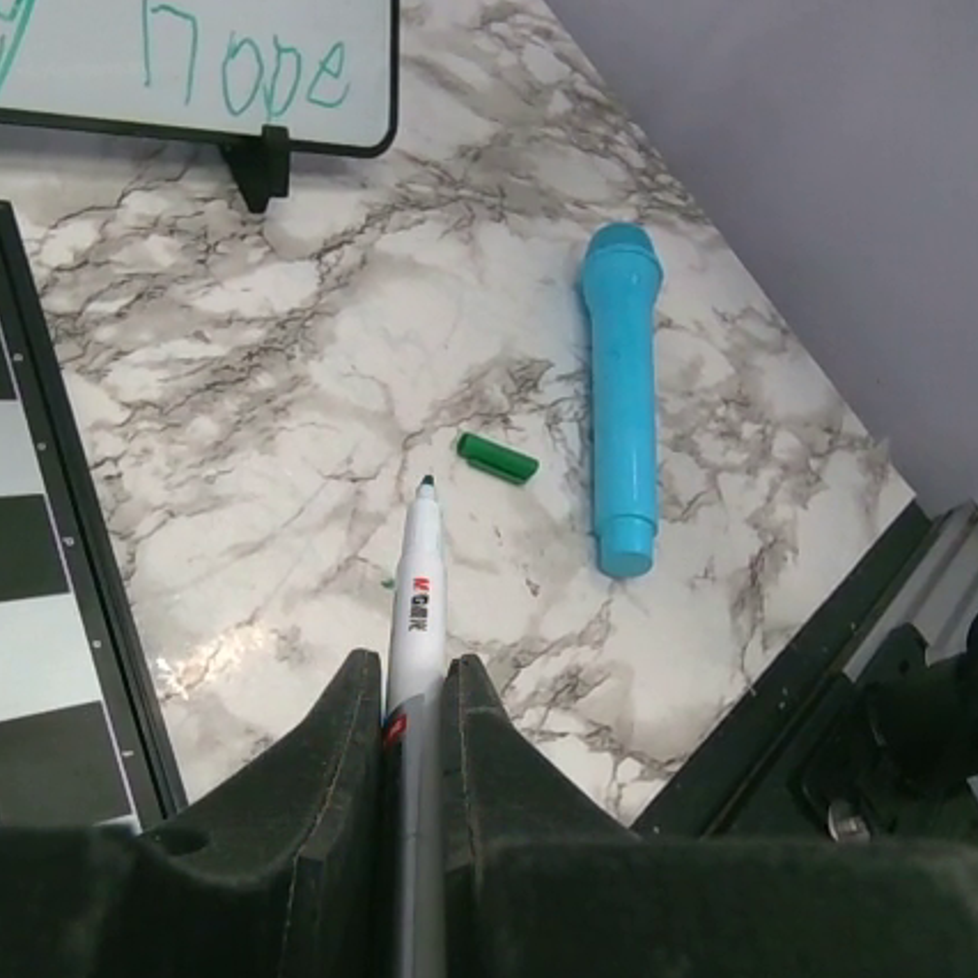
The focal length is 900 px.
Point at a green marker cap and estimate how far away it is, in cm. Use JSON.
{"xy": [485, 455], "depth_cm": 43.2}
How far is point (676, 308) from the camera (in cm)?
61.8
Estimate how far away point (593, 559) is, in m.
0.452
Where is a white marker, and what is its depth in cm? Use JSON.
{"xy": [414, 634], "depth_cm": 15.1}
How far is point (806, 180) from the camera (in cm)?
70.7
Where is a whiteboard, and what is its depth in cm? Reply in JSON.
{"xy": [205, 65], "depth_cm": 38.9}
